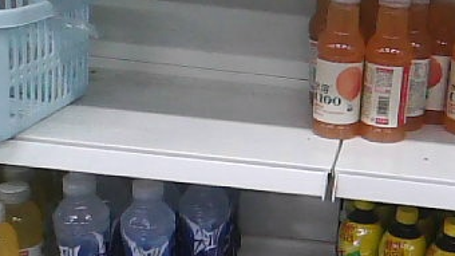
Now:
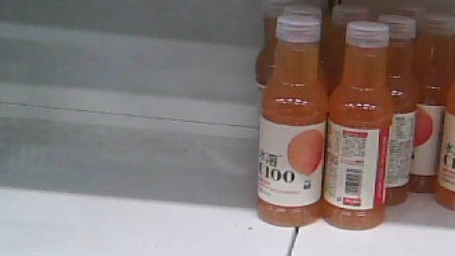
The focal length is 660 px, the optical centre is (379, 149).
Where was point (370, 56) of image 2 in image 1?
[396, 14]
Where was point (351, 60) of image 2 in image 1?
[382, 17]
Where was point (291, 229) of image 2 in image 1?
[337, 141]
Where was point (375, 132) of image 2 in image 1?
[399, 69]
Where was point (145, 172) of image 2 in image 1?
[226, 105]
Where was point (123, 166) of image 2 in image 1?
[209, 102]
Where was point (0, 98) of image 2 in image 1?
[109, 54]
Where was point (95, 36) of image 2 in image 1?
[183, 7]
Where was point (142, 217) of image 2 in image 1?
[231, 131]
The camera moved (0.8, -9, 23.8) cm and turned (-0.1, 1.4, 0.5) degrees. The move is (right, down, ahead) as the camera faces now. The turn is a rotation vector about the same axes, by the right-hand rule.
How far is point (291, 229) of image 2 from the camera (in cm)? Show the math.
In image 1: (337, 141)
Lens distortion: small
With the camera's turn undone = (337, 141) rotated by (0.1, -1.4, -0.5) degrees = (321, 140)
Shift in y = 140 - 229 = -89 px
Pixels from centre = 140 - 149 = -9 px
Depth = (focal length · move down - pixels from centre · move ahead) / shift = (660 · (-9) - (-9) · 23.8) / (-89) = (-5940 - (-214.2)) / (-89) = -5725.8 / (-89) = 64.3 cm
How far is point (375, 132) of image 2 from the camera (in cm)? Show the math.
In image 1: (399, 69)
Lens distortion: small
With the camera's turn undone = (399, 69) rotated by (0.1, -1.4, -0.5) degrees = (382, 68)
Shift in y = 68 - 132 = -64 px
Pixels from centre = 68 - 149 = -81 px
Depth = (focal length · move down - pixels from centre · move ahead) / shift = (660 · (-9) - (-81) · 23.8) / (-64) = (-5940 - (-1927.8)) / (-64) = -4012.2 / (-64) = 62.7 cm
